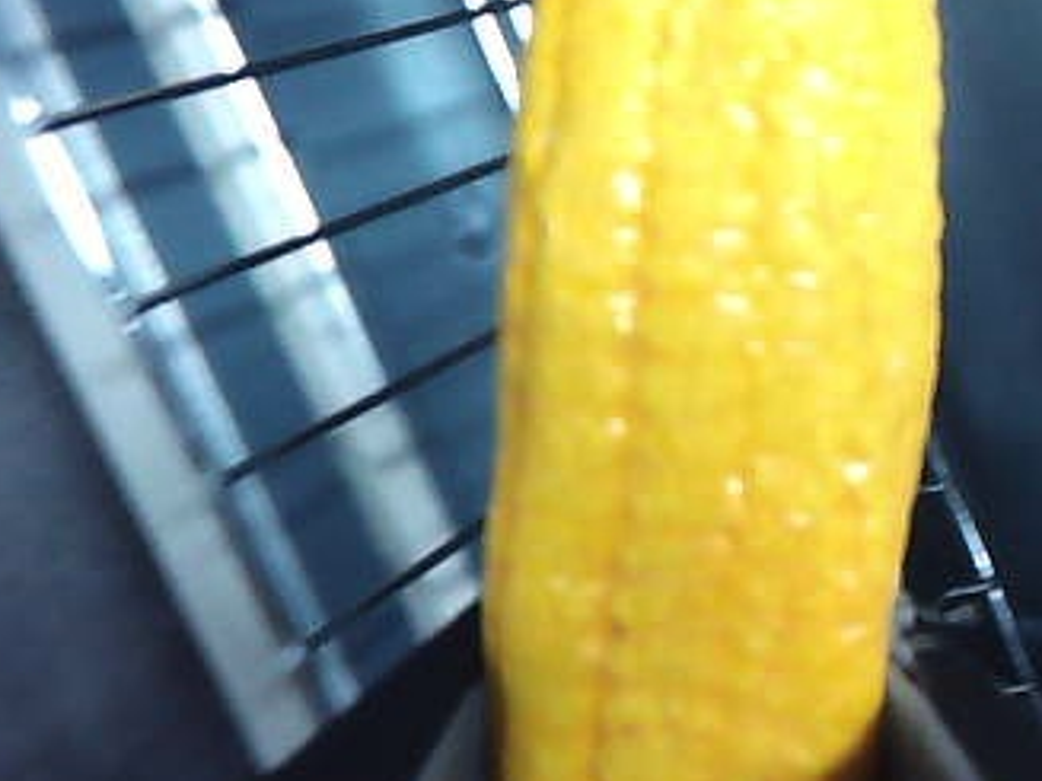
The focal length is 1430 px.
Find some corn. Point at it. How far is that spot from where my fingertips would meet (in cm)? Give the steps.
Where the fingertips would meet: at (686, 639), depth: about 13.4 cm
Corn: at (721, 240), depth: about 9.6 cm
Forward = object depth - fingertip depth = 9.6 - 13.4 = -3.8 cm
Right of the fingertips: about 0.2 cm
Down from the fingertips: about -3.4 cm
Distance = sqrt(forward^2 + right^2 + down^2) = sqrt((-3.8)^2 + 0.2^2 + (-3.4)^2) = 5.1 cm
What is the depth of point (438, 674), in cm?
11.1
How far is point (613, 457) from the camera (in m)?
0.099
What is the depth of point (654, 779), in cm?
10.1
